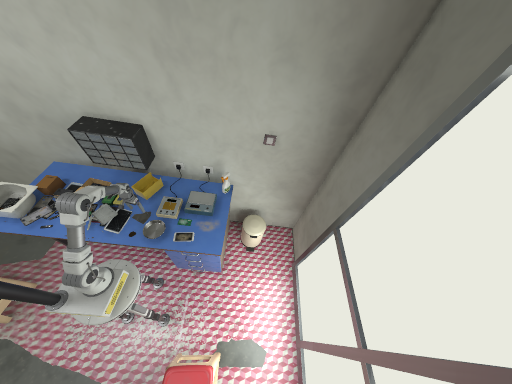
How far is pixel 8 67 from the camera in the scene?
3.436 feet

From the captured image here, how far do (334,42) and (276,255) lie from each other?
75.88 inches

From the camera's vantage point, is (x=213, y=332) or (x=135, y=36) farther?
(x=213, y=332)

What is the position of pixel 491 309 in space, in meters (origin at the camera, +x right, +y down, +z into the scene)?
(0.612, 0.305, 0.479)

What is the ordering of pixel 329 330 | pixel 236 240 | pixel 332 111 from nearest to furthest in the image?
pixel 332 111, pixel 329 330, pixel 236 240

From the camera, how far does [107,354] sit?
148.0 centimetres

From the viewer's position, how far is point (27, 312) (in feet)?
5.143

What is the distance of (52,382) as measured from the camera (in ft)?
4.454

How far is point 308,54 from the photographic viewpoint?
2.990ft

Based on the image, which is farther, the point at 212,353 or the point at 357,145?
the point at 212,353

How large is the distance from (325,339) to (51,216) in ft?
6.911

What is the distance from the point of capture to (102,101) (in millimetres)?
1174

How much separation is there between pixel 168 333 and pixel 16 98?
6.698 ft

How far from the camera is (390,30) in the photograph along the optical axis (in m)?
0.823

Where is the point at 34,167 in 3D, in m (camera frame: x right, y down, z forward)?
(-2.090, -0.231, 1.740)

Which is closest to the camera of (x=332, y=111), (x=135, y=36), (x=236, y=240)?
(x=135, y=36)

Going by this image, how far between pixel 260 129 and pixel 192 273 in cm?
158.7

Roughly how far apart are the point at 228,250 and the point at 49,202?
1545 millimetres

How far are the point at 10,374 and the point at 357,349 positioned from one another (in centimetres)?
241.1

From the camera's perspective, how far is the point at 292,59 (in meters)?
0.932

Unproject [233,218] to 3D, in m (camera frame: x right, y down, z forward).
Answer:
(-0.279, 0.328, 2.286)

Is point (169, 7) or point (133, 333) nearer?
point (169, 7)

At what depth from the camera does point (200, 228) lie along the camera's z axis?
1418mm
